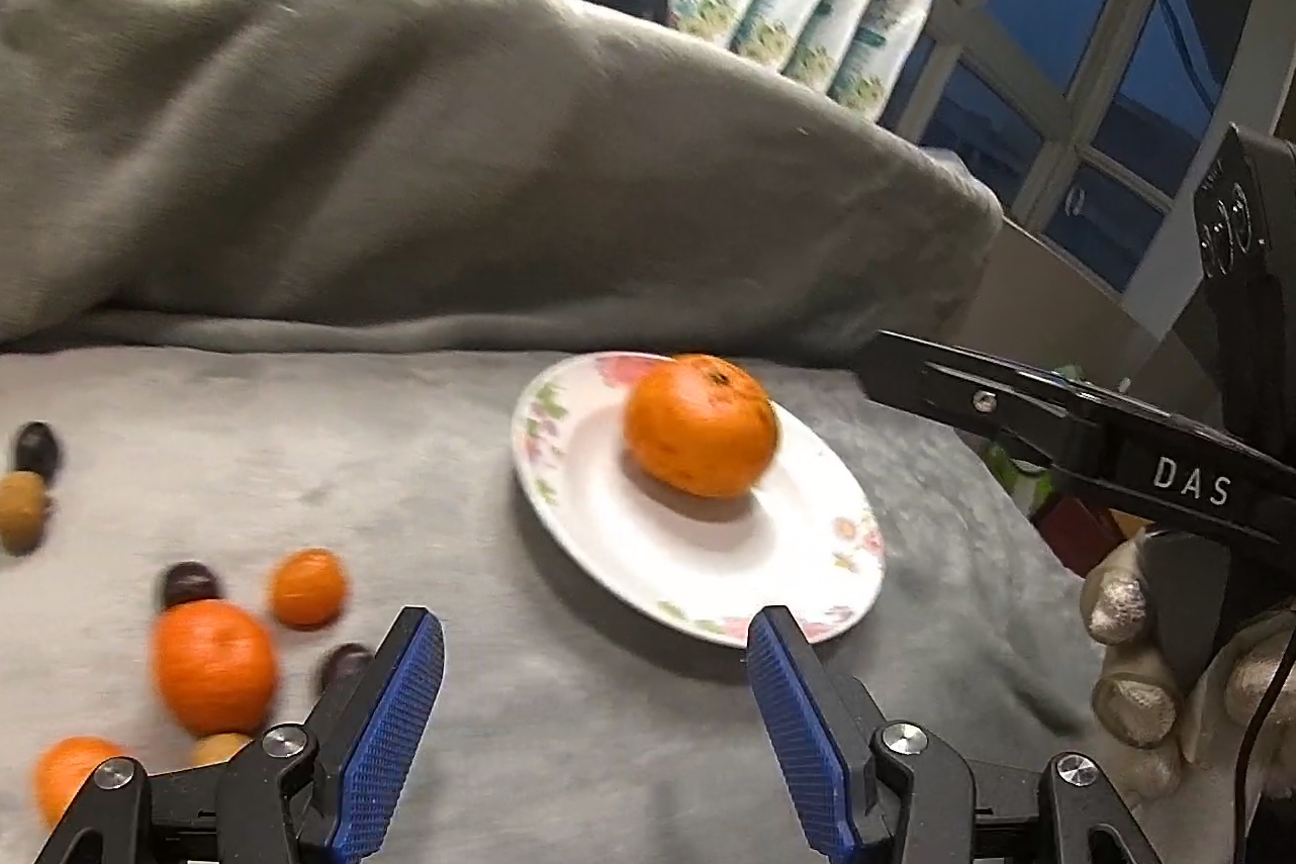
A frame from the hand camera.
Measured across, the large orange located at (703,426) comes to 7.0 cm.
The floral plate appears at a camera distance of 28.6 cm.
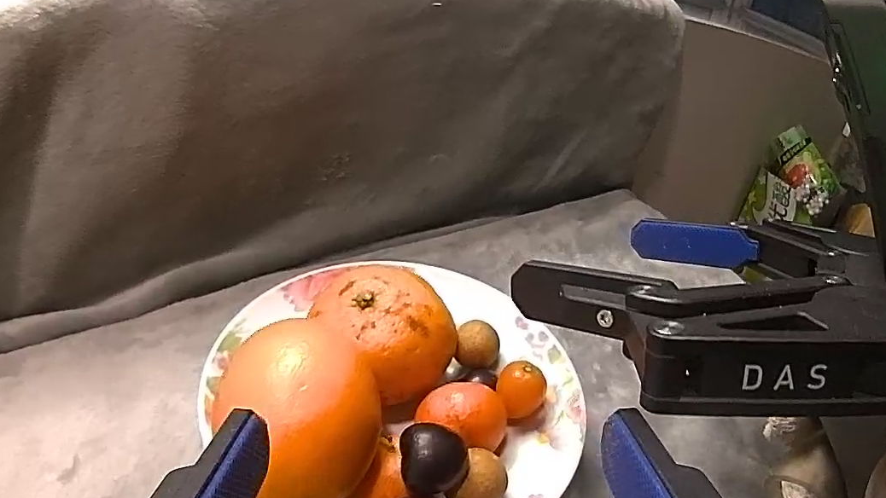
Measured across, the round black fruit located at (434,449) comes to 2.4 cm.
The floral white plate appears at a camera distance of 22.5 cm.
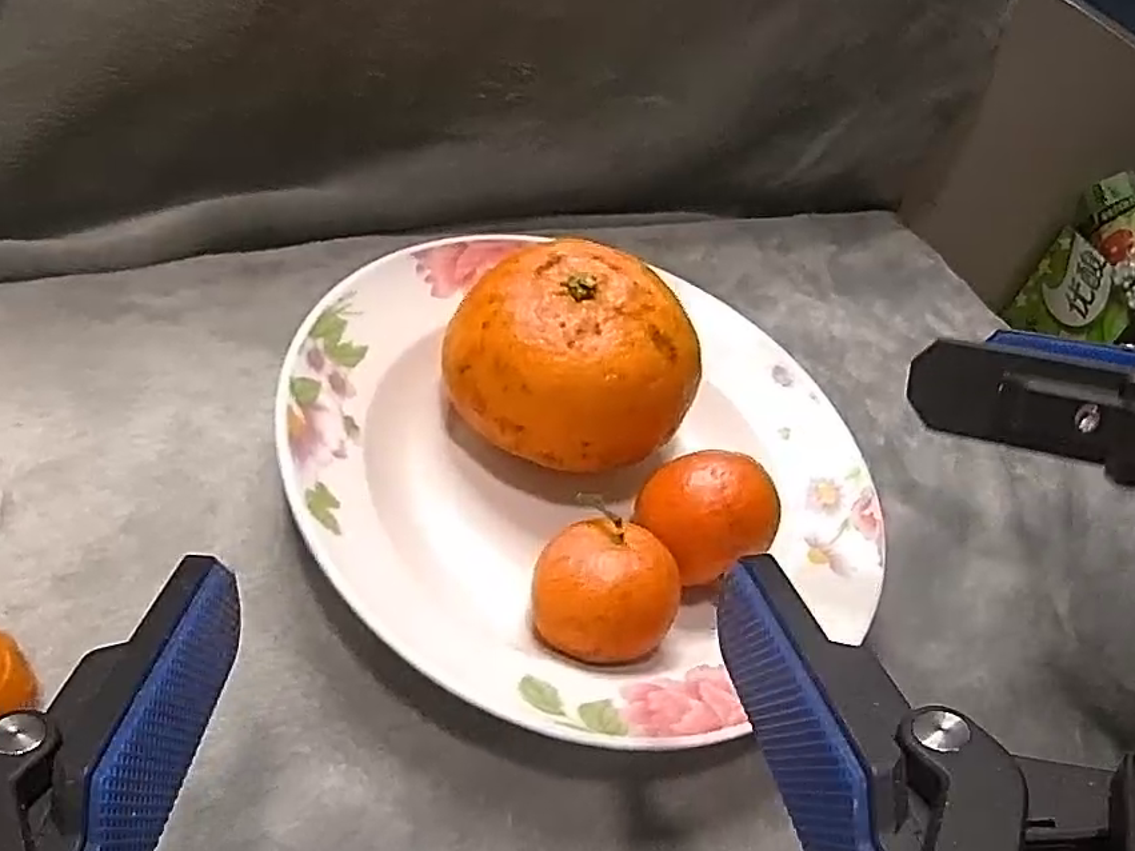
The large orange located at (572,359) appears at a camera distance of 20.9 cm.
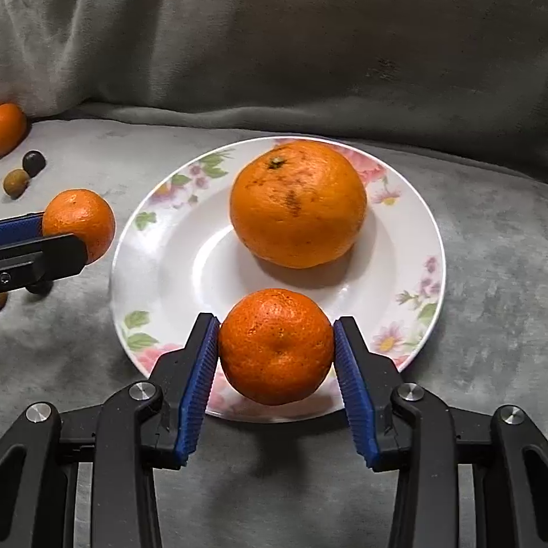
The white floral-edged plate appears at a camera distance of 20.7 cm.
